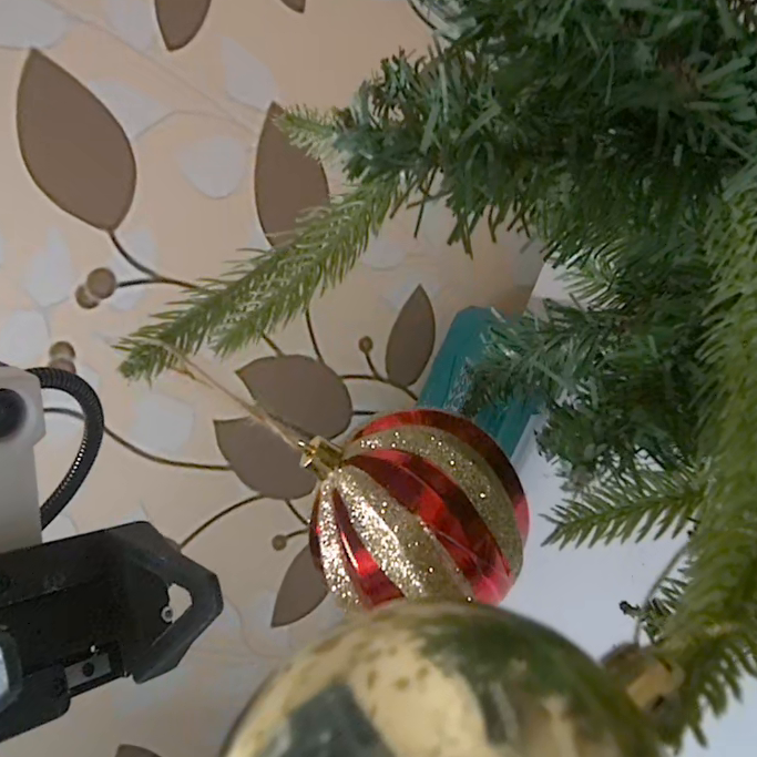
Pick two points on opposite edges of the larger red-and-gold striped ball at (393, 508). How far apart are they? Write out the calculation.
Actual span ≈ 7.1 cm
Endpoints: (314, 513), (525, 502)
Apparent span = √((525 − 314)² + (513 − 502)²) = 211 px
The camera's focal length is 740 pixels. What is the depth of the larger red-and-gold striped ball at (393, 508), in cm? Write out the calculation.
Depth = focal length × actual span ÷ apparent span = 740 × 7.1 ÷ 211 = 24.9 cm
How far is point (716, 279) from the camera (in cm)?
19.0
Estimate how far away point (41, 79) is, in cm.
69.8
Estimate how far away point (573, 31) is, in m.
0.17
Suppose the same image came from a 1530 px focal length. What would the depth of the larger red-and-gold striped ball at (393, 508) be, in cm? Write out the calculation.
Depth = focal length × actual span ÷ apparent span = 1530 × 7.1 ÷ 211 = 51.5 cm
